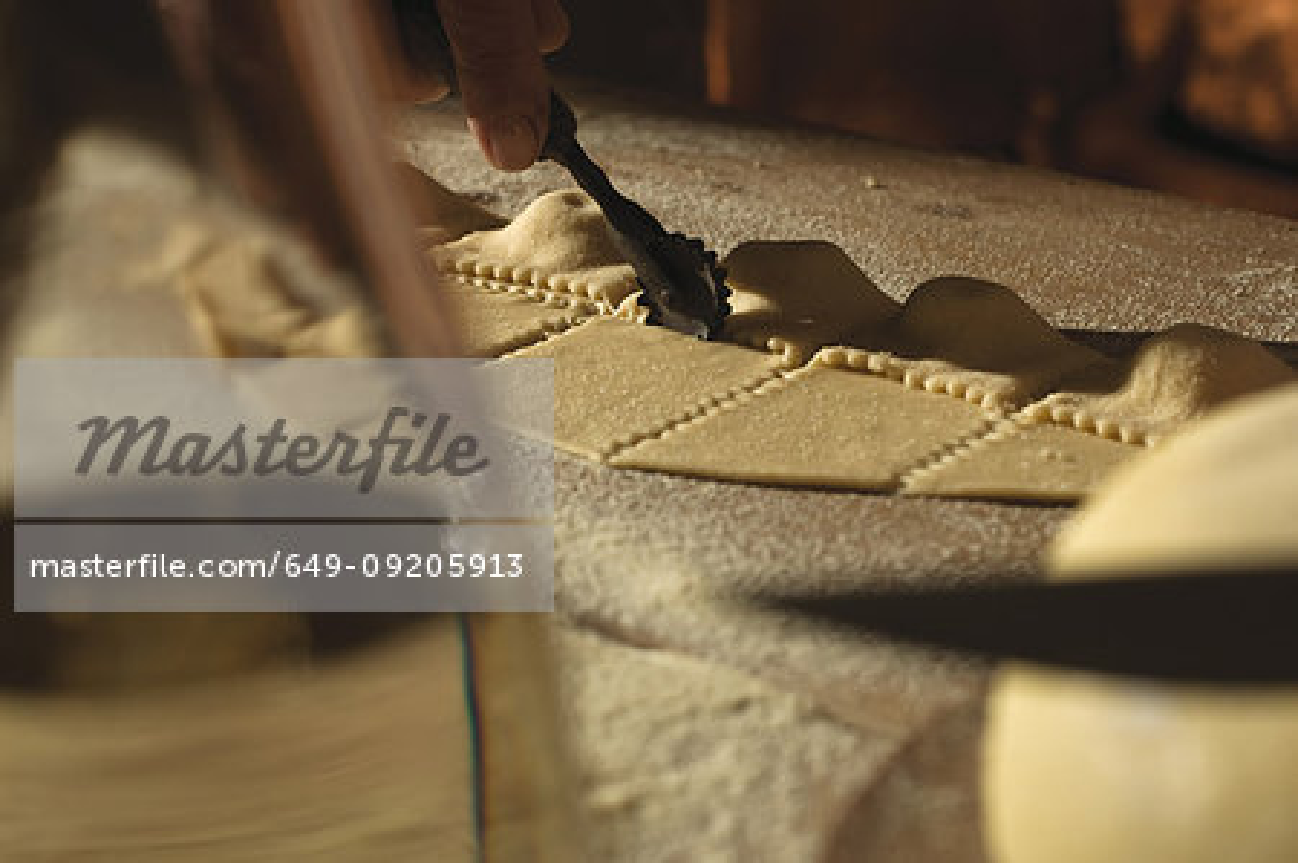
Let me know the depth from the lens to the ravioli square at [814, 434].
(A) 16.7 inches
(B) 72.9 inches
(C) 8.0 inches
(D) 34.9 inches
A
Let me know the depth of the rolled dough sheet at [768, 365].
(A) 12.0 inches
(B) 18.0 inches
B
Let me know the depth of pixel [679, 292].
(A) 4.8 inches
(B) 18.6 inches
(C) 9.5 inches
B
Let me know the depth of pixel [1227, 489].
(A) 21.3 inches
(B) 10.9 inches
B
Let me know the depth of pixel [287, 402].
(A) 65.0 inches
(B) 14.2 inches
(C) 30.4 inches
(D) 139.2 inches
B
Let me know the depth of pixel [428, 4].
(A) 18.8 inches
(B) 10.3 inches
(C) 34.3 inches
A
